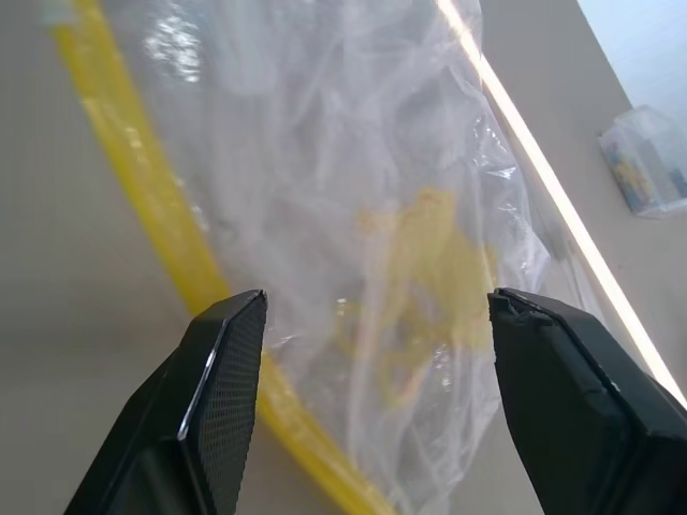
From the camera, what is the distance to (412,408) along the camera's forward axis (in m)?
0.15

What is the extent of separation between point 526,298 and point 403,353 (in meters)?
0.08

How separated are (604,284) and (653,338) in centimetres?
6.4

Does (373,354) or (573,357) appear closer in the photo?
(573,357)

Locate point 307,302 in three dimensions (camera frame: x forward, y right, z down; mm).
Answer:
(146, -11, 15)

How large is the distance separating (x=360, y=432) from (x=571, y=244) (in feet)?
0.79

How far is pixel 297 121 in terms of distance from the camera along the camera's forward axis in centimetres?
17.6

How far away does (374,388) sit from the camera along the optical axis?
0.15m

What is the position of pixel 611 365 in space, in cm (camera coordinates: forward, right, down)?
(6.3, 4.1, 1.6)

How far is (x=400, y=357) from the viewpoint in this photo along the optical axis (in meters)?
0.16

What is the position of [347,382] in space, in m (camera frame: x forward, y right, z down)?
(0.142, 0.003, 0.042)

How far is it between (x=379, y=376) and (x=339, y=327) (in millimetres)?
23

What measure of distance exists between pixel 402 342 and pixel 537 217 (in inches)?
6.60

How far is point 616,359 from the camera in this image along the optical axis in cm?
6.4

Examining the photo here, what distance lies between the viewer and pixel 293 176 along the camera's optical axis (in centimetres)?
16.4

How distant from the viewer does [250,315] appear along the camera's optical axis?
90 mm

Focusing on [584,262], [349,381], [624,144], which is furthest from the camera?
[624,144]

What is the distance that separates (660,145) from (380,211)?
1.364 ft

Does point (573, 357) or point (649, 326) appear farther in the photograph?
point (649, 326)

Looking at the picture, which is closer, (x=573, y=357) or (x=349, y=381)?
(x=573, y=357)

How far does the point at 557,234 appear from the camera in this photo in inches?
11.50

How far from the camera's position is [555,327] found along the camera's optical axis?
73mm

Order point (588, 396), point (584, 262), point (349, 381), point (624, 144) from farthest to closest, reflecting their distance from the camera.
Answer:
1. point (624, 144)
2. point (584, 262)
3. point (349, 381)
4. point (588, 396)
